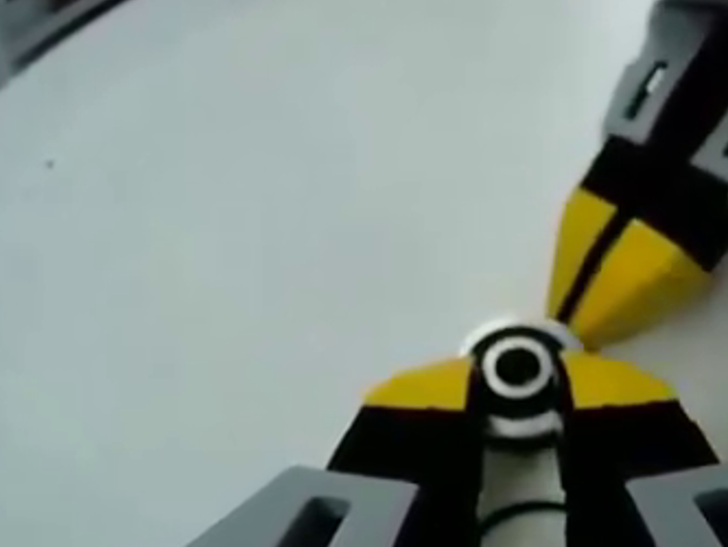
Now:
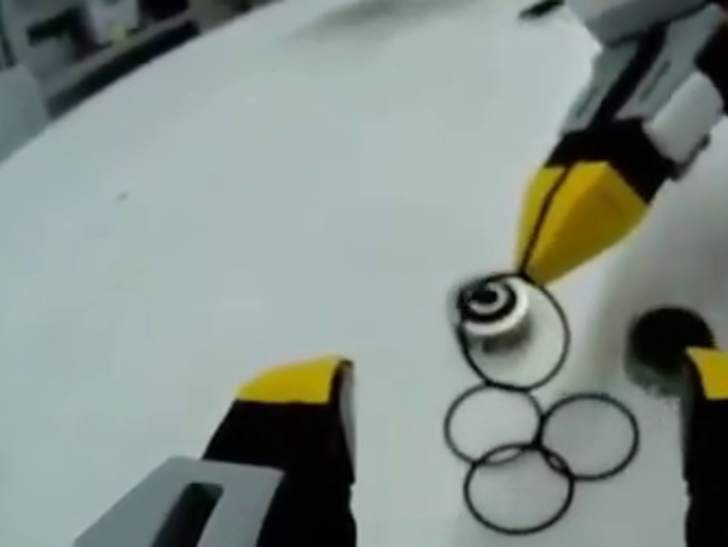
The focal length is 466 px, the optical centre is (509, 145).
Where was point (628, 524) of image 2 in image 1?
out of view
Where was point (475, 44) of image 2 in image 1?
out of view
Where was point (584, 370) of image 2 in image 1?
hidden
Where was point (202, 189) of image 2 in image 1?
[132, 157]
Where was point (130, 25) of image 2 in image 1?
out of view
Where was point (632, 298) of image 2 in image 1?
out of view
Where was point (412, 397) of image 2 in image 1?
hidden
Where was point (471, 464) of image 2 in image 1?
out of view
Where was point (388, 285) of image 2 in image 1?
[358, 322]
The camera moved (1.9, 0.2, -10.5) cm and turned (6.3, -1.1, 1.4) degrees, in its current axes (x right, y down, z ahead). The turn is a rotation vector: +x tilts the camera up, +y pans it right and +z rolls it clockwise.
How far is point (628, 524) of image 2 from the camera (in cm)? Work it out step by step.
Match in image 1: out of view, so can't triangulate
Depth by eye: about 13.1 cm
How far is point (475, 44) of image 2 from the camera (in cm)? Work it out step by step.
Match in image 1: out of view, so can't triangulate
Depth by eye: about 60.5 cm
